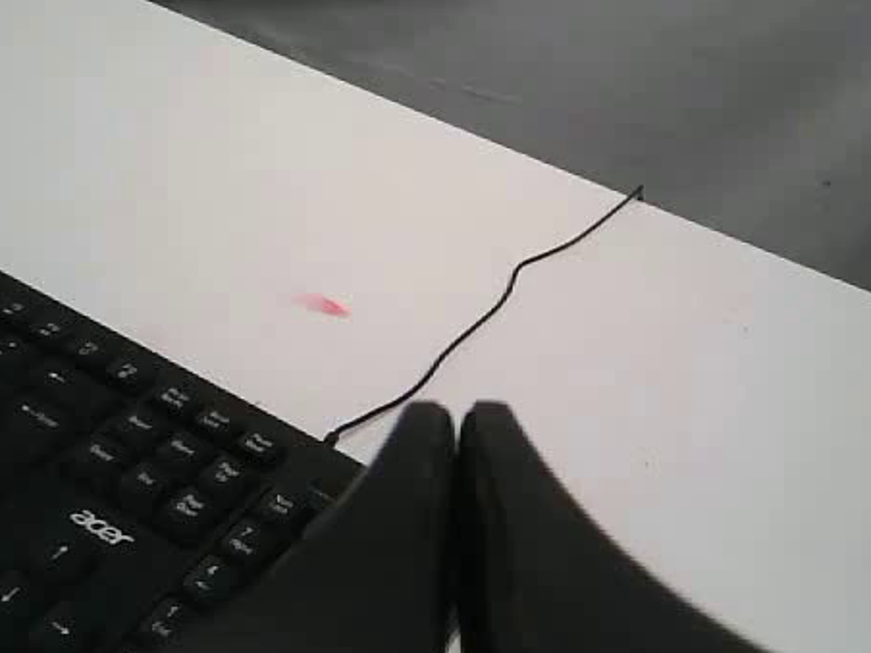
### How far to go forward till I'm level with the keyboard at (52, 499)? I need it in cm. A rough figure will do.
15 centimeters

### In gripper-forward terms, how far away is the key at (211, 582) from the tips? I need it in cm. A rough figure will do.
13 centimeters

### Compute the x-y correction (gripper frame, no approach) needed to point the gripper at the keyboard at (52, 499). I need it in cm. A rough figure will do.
Left: 12 centimeters / down: 10 centimeters

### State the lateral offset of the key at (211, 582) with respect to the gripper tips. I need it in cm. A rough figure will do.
Left: 7 centimeters

